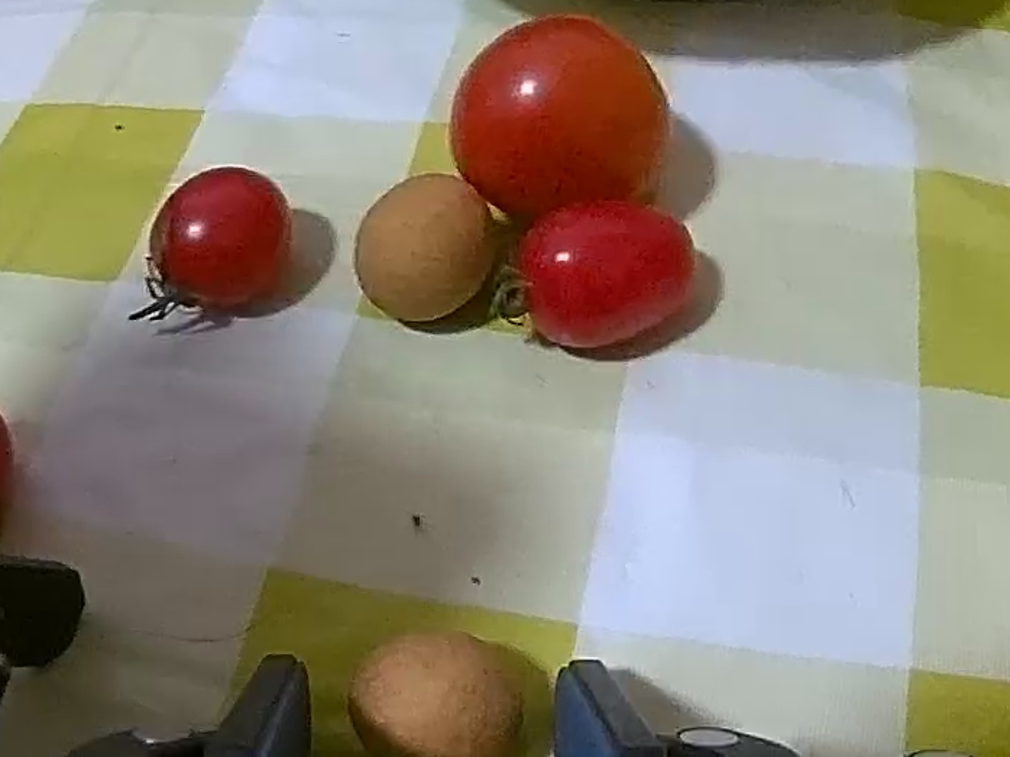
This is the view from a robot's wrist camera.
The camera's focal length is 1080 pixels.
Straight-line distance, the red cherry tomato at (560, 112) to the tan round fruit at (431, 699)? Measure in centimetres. 11.4cm.
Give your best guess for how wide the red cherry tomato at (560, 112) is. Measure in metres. 0.043m.
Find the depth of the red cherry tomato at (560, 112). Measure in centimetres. 19.7cm.
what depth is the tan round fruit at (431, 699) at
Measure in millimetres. 141mm.
